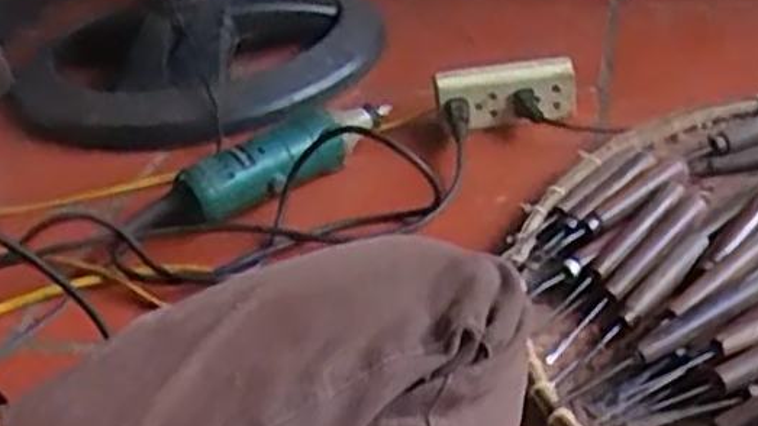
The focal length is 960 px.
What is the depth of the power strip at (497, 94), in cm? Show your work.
Endpoints: (435, 103), (576, 86)
Real size ≈ 13.1 cm
Size in the image = √((576 − 435)² + (103 − 86)²) = 142 px
Depth = focal length × real size ÷ size in the image = 960 × 13.1 ÷ 142 = 88.6 cm
